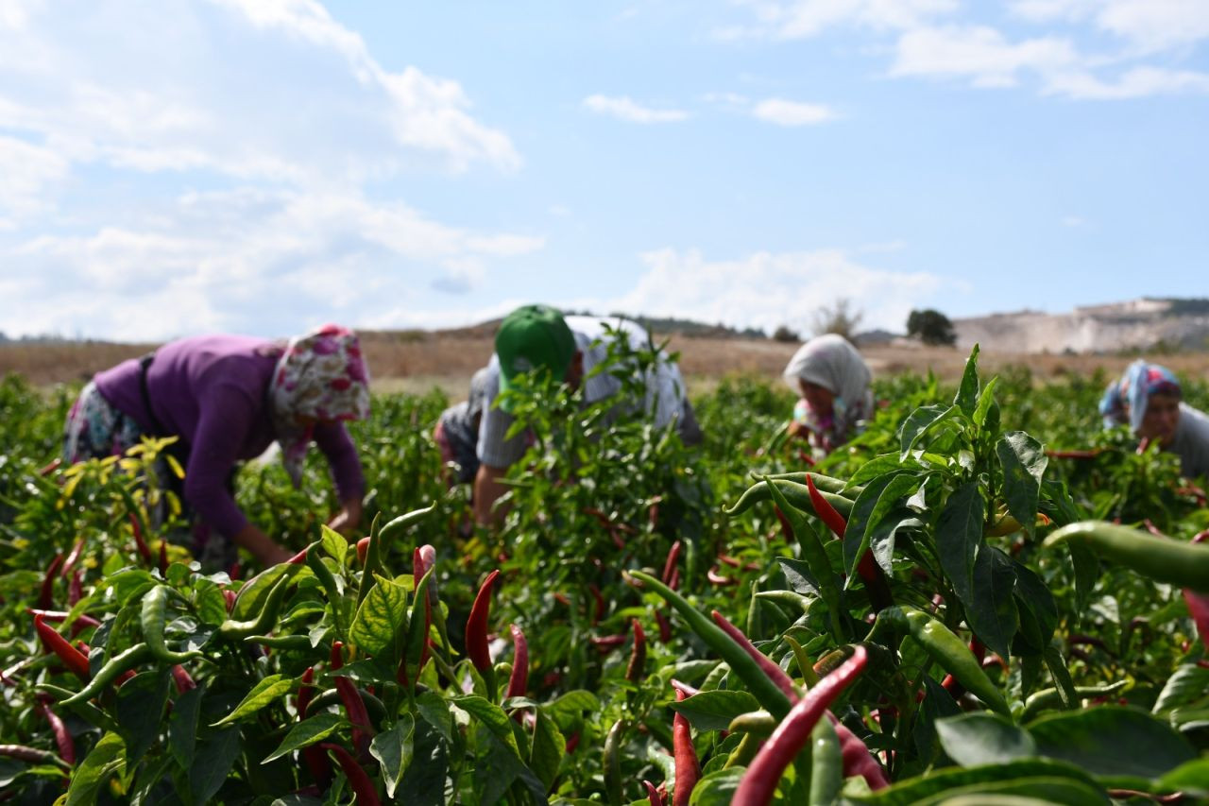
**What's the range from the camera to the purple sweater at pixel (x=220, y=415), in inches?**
130.6 in

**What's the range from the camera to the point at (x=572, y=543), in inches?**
94.8 in

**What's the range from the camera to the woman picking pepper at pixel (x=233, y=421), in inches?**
131.9 in

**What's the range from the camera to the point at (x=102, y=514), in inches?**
89.1 in

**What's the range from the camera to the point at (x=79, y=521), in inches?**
87.6 in

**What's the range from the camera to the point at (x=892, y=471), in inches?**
46.8 in

